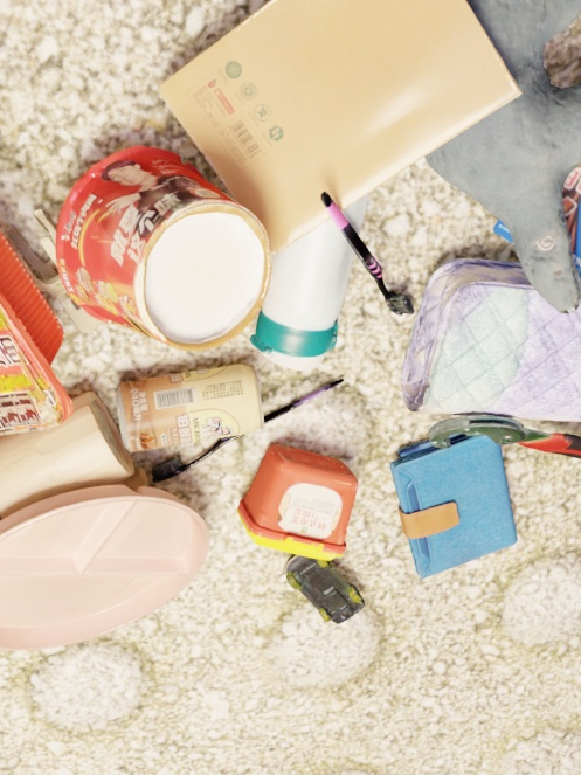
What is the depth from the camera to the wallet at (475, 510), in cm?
98.1
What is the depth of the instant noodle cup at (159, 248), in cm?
77.1
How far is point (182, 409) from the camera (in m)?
0.854
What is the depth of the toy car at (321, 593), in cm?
100.3
